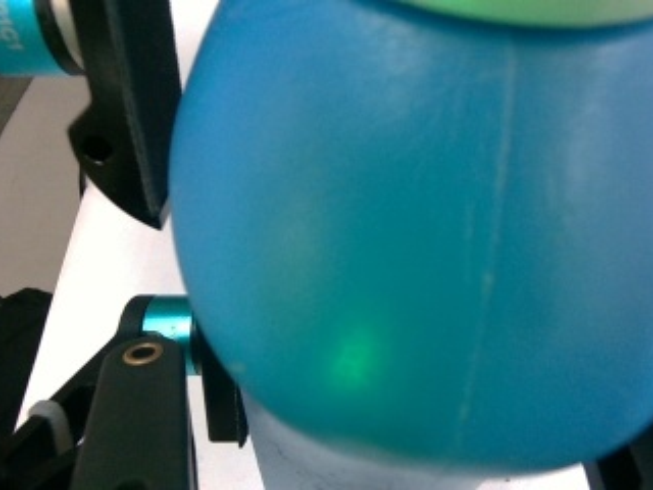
In the depth comparison of point 43,362 and point 329,186, the closer one is point 329,186.
The 3D distance between point 156,303 and point 329,186 comes to 6 centimetres.
Point 515,154 and point 160,264 sit about 26 centimetres from each other.
Measured from the camera, the closer of point 160,264 and point 515,154 is point 515,154.
The estimated depth of point 156,303 from the camera is 9 centimetres.
The actual distance between point 364,135 and point 43,362 is close to 26 centimetres.
The distance between the lens and point 127,423 is 6 centimetres.
Seen from the camera, point 364,135 lies at a depth of 5 centimetres.
